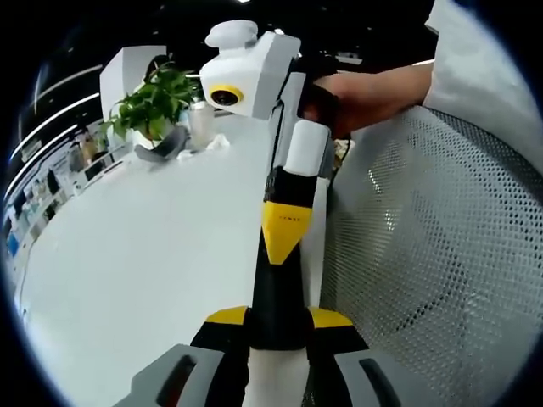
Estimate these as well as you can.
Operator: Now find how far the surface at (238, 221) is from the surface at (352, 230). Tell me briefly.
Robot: Around 129 mm.
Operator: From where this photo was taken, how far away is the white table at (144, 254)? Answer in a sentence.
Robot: It's about 168 mm away.
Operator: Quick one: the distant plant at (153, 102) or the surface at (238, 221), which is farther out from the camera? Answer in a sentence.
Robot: It's the distant plant at (153, 102).
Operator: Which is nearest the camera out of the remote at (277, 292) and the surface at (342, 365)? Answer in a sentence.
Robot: The surface at (342, 365) is closer.
